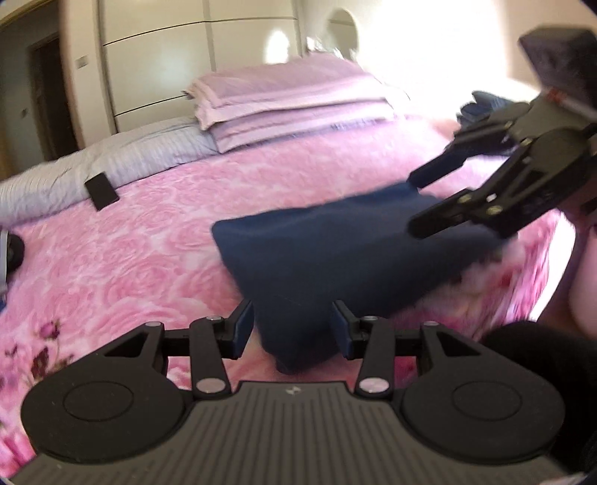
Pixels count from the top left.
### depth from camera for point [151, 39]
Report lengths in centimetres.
The camera is 146.6 centimetres from point [151, 39].

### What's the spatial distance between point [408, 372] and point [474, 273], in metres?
Looks like 0.151 metres.

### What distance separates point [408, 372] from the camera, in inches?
It's about 6.9 inches away.

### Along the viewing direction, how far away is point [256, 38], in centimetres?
186.8 centimetres.

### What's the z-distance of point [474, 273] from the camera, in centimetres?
Close to 25.6 centimetres.

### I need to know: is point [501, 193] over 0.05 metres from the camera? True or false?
True.

